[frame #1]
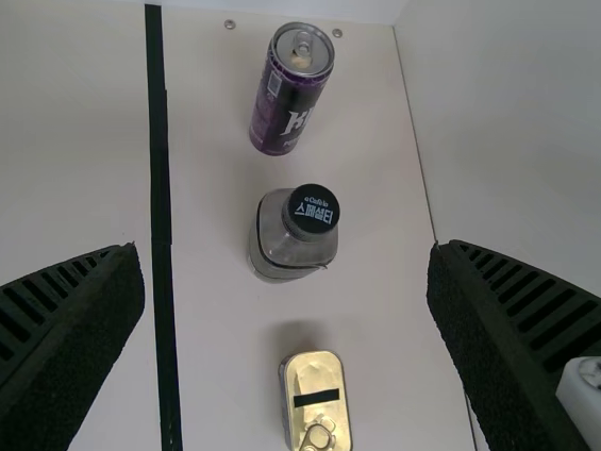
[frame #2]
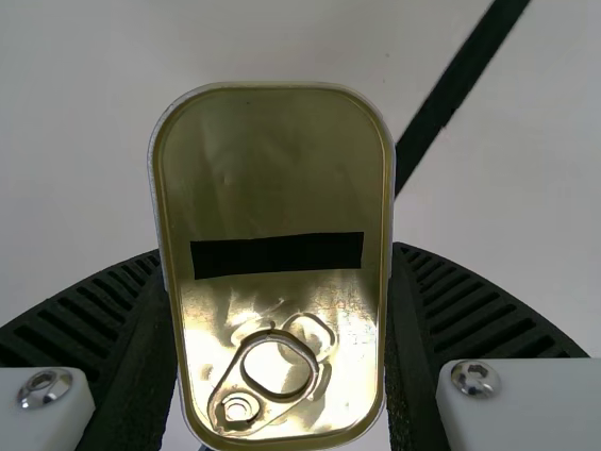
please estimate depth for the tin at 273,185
9.8 centimeters

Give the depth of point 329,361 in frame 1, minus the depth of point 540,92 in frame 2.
14.5 centimeters

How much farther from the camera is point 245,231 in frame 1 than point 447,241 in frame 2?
19.8 centimeters

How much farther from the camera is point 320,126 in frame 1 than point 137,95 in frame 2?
27.7 centimeters

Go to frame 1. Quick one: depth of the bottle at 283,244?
32.0 centimeters

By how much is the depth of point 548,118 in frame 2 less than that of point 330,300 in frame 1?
20.6 centimeters

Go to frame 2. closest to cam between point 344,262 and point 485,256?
Point 344,262

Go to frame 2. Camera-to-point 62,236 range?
24.0 centimeters

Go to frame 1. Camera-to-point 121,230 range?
42.2 centimeters

